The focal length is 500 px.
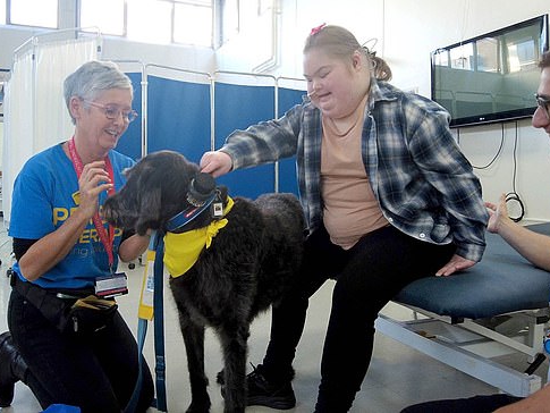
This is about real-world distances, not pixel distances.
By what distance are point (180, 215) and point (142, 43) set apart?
10.7m

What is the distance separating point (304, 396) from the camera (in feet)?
7.02

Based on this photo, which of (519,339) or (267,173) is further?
(267,173)

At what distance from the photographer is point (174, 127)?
16.9 feet

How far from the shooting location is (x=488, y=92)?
4.02m

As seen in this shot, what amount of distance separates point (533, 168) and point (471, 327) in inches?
86.1

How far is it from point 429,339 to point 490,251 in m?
0.50

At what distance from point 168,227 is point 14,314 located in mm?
675

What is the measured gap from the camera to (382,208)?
1.63m

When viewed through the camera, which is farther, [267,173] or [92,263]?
[267,173]

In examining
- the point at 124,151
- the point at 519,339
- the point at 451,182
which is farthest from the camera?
the point at 124,151

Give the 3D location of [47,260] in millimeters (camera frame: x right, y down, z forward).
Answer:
(-748, 177, 1685)

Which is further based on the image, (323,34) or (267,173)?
(267,173)

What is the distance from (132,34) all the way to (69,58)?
740 cm

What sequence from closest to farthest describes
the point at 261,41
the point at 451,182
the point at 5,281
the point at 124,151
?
the point at 451,182 < the point at 5,281 < the point at 124,151 < the point at 261,41

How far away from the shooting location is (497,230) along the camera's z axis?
1.69m

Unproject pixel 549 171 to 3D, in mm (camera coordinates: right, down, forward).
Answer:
(2042, -258, 3569)

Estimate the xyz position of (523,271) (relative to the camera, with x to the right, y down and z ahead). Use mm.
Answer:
(858, 225, 1663)

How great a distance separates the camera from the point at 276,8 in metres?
8.38

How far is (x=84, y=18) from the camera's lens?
11.2 m

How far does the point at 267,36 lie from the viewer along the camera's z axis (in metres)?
8.74

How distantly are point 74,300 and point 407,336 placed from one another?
1293 mm

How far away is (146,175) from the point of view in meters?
1.68
